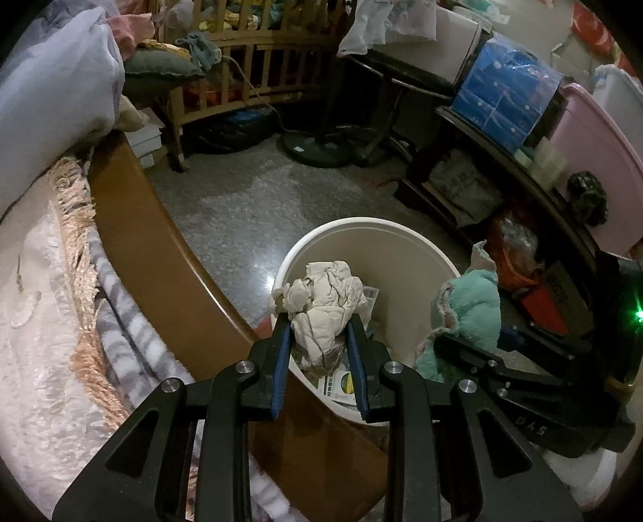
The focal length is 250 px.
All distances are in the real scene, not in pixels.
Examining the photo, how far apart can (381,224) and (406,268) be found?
0.297ft

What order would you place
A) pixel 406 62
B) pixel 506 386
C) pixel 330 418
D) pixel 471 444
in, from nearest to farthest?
pixel 471 444 → pixel 506 386 → pixel 330 418 → pixel 406 62

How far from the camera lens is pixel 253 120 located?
868 mm

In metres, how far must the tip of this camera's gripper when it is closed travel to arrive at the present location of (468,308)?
0.09

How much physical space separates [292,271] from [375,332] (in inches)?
11.11

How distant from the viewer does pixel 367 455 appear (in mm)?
113

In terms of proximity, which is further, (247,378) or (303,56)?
(303,56)

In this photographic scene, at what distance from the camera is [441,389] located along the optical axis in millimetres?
67

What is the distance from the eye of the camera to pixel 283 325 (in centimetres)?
10.3

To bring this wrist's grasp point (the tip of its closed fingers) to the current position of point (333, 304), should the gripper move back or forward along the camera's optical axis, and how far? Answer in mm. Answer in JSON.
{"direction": "back", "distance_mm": 22}

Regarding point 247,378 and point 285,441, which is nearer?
point 247,378

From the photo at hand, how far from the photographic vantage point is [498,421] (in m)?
0.05

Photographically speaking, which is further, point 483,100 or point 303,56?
point 303,56

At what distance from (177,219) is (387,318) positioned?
0.68 metres

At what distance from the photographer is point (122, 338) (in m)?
0.10

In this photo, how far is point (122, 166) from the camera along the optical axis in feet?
0.67

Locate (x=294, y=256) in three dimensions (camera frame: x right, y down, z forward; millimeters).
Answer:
(-27, -7, 278)

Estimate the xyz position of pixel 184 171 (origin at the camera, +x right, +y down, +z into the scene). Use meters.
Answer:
(-0.525, -0.358, 0.824)

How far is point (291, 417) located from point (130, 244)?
6.91 inches

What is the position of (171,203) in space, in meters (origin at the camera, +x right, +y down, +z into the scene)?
(-0.506, -0.202, 0.730)

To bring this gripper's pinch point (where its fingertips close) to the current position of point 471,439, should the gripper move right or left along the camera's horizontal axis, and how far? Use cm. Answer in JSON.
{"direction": "right", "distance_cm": 4.0}

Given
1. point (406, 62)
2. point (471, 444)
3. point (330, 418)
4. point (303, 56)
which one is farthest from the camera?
point (303, 56)

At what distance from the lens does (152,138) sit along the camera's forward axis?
0.69 meters

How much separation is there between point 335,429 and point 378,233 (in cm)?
27.0

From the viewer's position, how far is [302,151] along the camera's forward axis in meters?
0.97

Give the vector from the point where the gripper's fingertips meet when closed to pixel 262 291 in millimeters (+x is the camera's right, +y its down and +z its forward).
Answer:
(-149, 43, 514)

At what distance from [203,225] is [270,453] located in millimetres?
731
